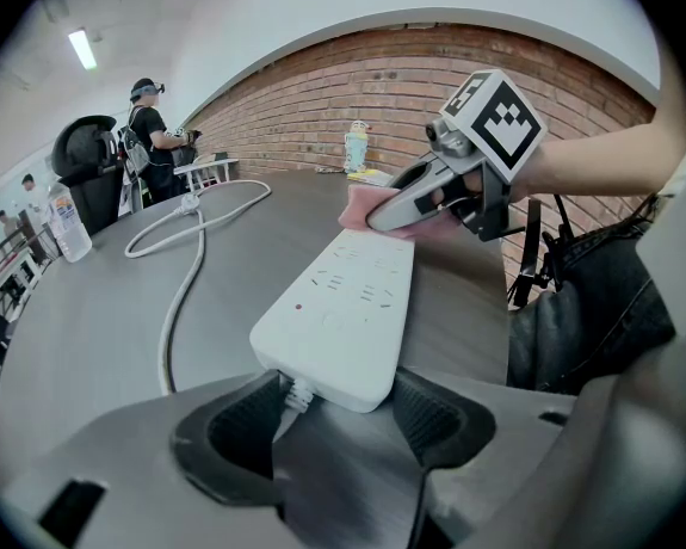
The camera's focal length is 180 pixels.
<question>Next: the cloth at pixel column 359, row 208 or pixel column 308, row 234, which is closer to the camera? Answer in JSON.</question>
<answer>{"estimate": "cloth at pixel column 359, row 208"}</answer>
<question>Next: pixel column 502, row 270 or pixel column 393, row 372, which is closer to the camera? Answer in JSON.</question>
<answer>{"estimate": "pixel column 393, row 372"}</answer>
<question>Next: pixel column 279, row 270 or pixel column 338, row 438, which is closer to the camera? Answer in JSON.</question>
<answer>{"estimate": "pixel column 338, row 438"}</answer>
